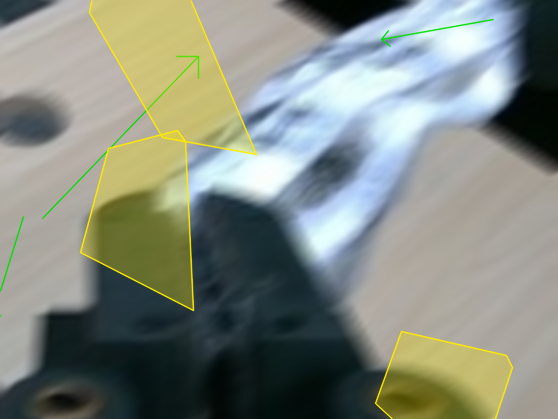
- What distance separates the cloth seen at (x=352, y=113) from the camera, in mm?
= 158
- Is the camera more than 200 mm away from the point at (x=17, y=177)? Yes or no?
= Yes.
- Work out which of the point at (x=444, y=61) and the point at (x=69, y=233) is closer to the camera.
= point at (x=444, y=61)
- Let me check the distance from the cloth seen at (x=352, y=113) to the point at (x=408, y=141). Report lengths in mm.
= 12
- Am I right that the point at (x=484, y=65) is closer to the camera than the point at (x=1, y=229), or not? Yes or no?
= Yes.
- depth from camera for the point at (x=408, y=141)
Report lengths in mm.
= 163
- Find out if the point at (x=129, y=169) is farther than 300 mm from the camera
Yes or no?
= Yes.
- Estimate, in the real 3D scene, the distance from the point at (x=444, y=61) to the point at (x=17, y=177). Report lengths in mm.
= 386
